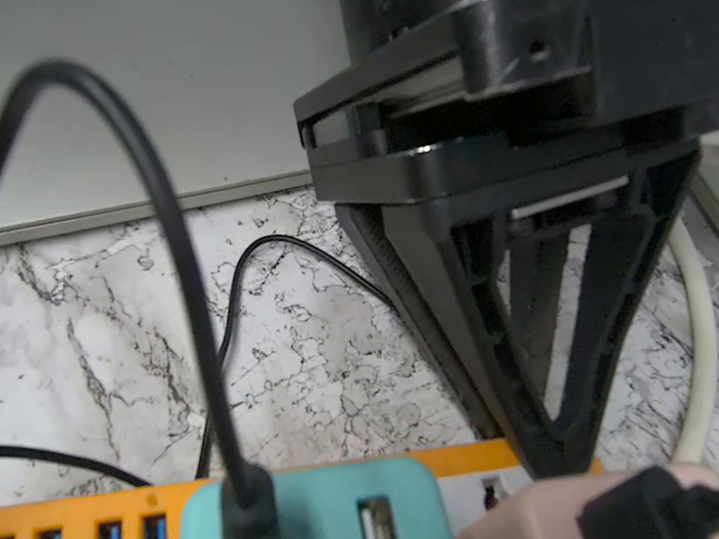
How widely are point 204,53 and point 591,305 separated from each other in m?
0.20

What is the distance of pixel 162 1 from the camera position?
0.28m

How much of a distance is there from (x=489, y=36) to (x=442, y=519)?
67 millimetres

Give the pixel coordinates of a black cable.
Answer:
[171, 203]

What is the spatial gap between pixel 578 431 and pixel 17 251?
0.598 ft

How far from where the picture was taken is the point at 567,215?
130 millimetres

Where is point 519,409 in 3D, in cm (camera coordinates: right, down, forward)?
(3.7, 3.1, 13.8)

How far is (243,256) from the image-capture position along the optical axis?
8.20 inches

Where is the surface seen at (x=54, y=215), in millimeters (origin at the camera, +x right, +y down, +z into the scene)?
(-104, -17, 192)

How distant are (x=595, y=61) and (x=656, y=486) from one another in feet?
0.20

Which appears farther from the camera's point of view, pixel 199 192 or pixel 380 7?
pixel 199 192

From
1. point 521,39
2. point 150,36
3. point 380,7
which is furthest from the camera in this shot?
point 150,36

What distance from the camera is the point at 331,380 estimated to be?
0.19 meters

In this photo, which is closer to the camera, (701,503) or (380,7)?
(701,503)

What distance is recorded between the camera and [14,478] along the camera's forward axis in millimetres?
151

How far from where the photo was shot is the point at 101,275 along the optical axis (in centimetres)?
19.4

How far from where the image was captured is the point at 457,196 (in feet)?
0.37

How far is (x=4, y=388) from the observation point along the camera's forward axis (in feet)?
0.54
